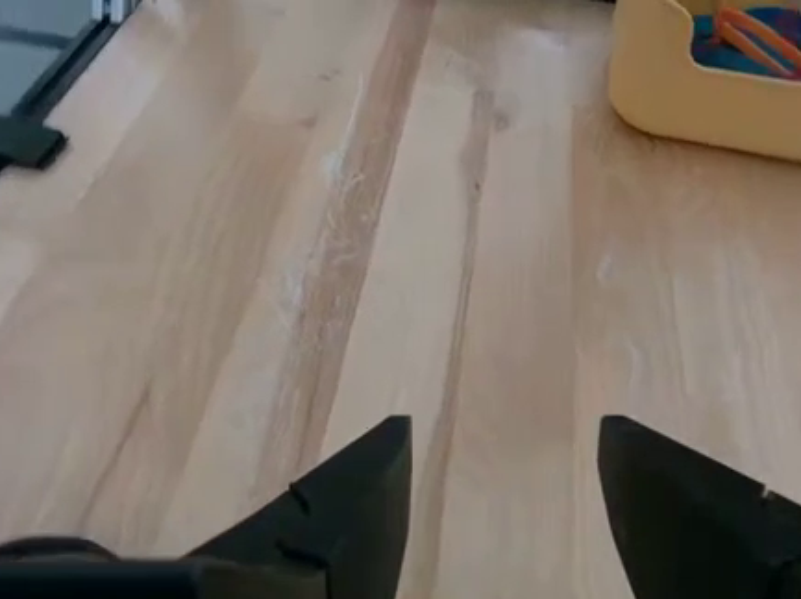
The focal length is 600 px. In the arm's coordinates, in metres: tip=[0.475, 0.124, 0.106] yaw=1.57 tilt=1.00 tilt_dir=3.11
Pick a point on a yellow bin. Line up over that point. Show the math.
Yellow bin: at (757, 113)
Going straight down, the gripper lands at: (460, 590)
Error right in the picture ≈ 0.155 m
Error up in the picture ≈ 0.225 m
Picture right, in the arm's axes = (cos(yaw), sin(yaw)) = (cos(1.57), sin(1.57)) = (0.001, 1.000)
Picture up, in the arm's axes = (-sin(yaw), cos(yaw)) = (-1.000, 0.001)
Move = error right × picture right + error up × picture up = 0.155 × (0.001, 1.000) + 0.225 × (-1.000, 0.001) = (-0.225, 0.155) m
New position = tip + move = (0.475, 0.124) + (-0.225, 0.155) = (0.250, 0.279) m
Distance to move = √((-0.225)² + 0.155²) = 0.273 m
Lined up already (within 0.02 m)? 0.273 ≥ 0.02, so no
